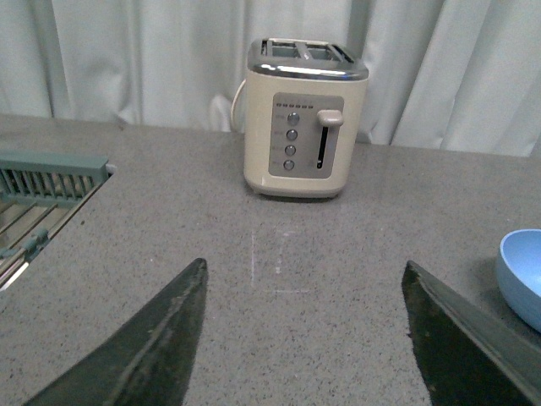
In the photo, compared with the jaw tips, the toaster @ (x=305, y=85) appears higher.
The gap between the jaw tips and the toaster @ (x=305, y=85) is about 33.3 cm.
